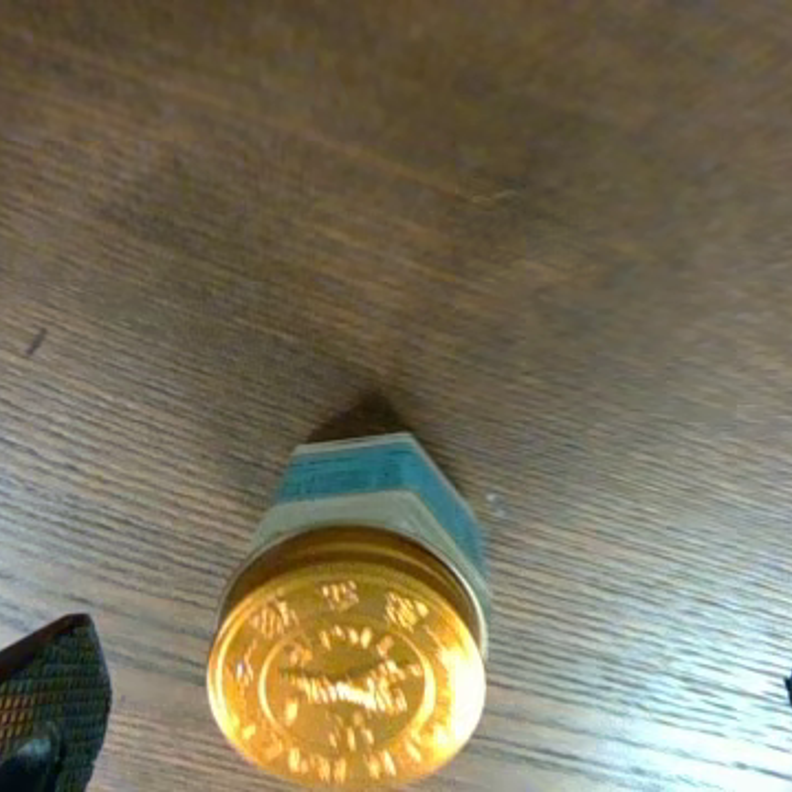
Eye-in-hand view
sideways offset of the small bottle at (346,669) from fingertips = left: 14 millimetres
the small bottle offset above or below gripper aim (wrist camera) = down: 4 millimetres
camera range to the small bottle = 97 millimetres
